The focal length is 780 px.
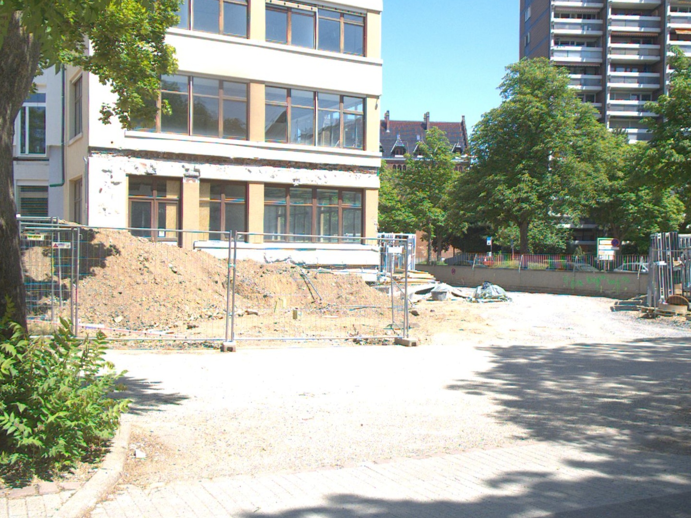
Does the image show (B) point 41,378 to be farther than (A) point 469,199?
No

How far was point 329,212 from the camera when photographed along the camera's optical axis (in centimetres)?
3630

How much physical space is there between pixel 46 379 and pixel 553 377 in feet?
23.9

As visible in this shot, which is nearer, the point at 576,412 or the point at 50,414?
the point at 50,414

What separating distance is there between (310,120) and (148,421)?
118ft

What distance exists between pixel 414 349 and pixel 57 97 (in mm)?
27703

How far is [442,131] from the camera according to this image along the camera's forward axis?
184 feet

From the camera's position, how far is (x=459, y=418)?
7875 mm

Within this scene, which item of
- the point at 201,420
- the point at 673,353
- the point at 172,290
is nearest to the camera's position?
the point at 201,420

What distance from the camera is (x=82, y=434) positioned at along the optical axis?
549 cm

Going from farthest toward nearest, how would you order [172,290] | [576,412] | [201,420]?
[172,290]
[576,412]
[201,420]

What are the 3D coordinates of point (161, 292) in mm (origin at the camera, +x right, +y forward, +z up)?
(-4419, 18853, -782)

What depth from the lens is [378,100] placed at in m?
37.2

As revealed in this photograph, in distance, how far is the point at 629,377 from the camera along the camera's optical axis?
1084 cm

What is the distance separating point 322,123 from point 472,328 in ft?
83.6

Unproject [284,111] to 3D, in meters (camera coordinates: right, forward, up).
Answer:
(-3.21, 41.29, 7.41)

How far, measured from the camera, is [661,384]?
10.1 metres

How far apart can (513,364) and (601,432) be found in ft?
16.9

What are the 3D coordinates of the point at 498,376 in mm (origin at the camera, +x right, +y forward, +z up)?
(2177, 10966, -1589)

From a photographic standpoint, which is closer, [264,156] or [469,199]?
[264,156]

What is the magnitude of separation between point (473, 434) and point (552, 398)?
7.59 feet

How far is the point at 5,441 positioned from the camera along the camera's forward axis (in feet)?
17.9

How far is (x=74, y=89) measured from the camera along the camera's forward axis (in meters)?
35.2
